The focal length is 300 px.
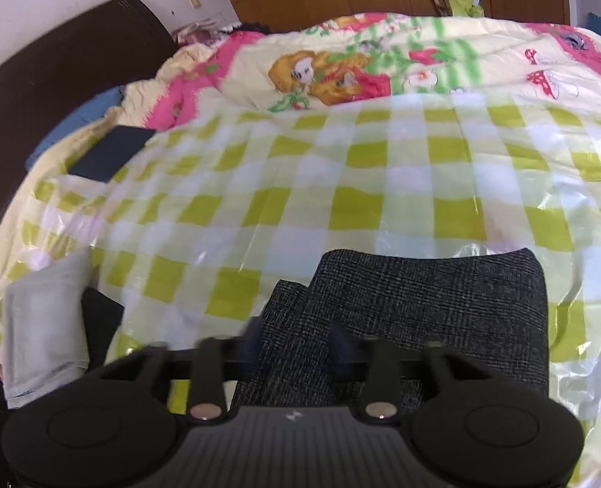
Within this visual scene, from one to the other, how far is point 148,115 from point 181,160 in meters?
0.38

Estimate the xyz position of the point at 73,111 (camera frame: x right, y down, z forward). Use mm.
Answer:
(-688, -415, 650)

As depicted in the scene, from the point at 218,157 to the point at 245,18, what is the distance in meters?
2.02

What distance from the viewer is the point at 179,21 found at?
1275 millimetres

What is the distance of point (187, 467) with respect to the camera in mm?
39

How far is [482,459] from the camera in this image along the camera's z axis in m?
0.04

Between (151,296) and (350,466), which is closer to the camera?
(350,466)

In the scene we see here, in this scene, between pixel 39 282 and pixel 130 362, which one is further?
pixel 39 282

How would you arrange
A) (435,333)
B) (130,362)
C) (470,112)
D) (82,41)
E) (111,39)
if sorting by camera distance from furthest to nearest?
(111,39) > (82,41) > (470,112) > (435,333) > (130,362)

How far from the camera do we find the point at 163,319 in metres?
0.29

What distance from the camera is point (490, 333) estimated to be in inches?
5.53

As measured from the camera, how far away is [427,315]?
15.1cm

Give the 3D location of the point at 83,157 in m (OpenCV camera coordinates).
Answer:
(-0.545, -0.227, 0.587)

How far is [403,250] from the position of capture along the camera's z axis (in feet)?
0.85

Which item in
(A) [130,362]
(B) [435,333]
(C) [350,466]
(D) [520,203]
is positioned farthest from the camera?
(D) [520,203]

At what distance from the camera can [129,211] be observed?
0.45 metres

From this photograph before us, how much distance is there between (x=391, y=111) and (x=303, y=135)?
0.14 metres

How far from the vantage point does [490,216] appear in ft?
0.83

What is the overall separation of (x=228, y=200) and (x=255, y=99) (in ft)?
1.21

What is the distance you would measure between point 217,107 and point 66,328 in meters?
0.51

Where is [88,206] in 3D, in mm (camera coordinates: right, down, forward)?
(-428, -80, 490)

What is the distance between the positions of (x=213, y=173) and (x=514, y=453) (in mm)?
458
